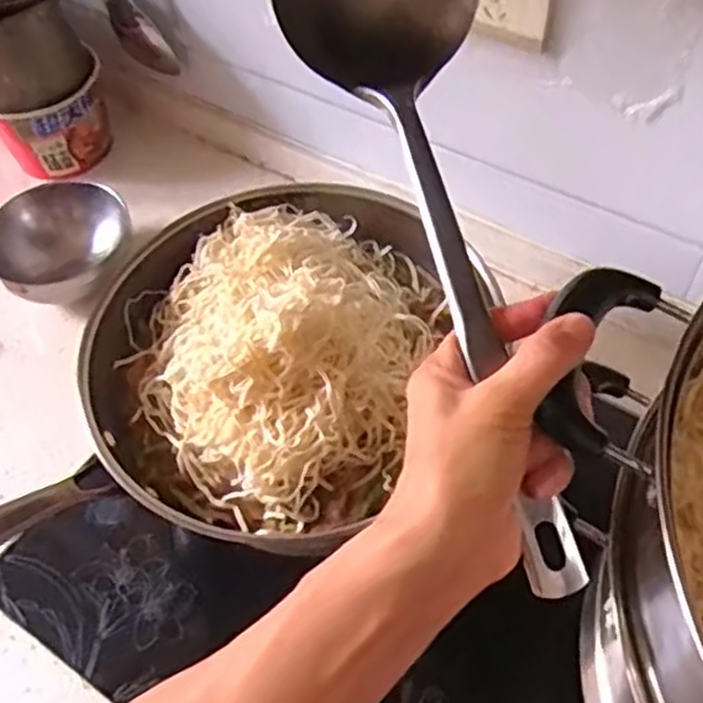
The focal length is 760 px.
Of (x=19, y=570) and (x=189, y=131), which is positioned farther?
(x=189, y=131)

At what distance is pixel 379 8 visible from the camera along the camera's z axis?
0.380 meters

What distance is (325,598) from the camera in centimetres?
30.7

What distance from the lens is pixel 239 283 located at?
0.591 meters

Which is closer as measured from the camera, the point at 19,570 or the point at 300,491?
the point at 300,491

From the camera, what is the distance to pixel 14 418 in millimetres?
700

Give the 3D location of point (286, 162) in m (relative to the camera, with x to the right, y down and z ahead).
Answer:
(-0.079, -0.230, 0.905)

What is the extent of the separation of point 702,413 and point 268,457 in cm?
27.2

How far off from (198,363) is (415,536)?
0.911ft

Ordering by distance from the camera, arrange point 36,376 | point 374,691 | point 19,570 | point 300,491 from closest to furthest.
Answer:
1. point 374,691
2. point 300,491
3. point 19,570
4. point 36,376

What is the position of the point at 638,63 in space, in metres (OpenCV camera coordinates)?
(0.216, -0.217, 0.555)

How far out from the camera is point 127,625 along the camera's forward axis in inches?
23.50

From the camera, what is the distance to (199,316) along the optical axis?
0.592 meters

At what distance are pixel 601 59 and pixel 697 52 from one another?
0.235 ft

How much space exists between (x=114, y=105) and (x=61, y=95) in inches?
5.12

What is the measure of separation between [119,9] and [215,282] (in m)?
0.418

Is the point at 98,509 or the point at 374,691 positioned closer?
the point at 374,691

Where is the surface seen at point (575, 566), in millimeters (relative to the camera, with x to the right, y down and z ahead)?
(93, 88, 322)

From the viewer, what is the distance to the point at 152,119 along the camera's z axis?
950mm

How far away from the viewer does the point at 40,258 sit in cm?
78.0

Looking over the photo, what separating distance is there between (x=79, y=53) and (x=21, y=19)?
8.8cm

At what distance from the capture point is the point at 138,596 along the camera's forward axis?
24.14 inches

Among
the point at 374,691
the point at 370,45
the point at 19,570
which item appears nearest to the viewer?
the point at 374,691
